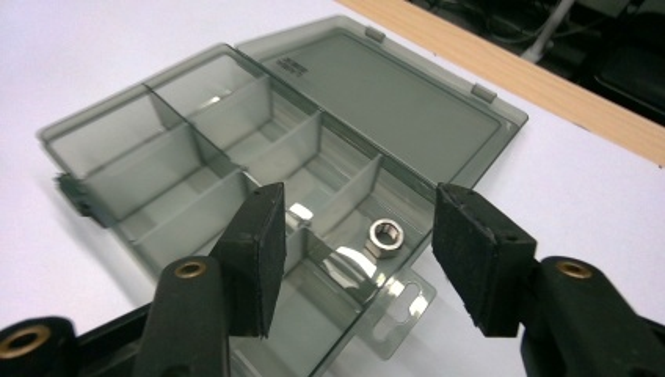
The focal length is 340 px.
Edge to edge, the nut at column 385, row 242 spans 0.9 in.
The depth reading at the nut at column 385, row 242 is 8.1 in.
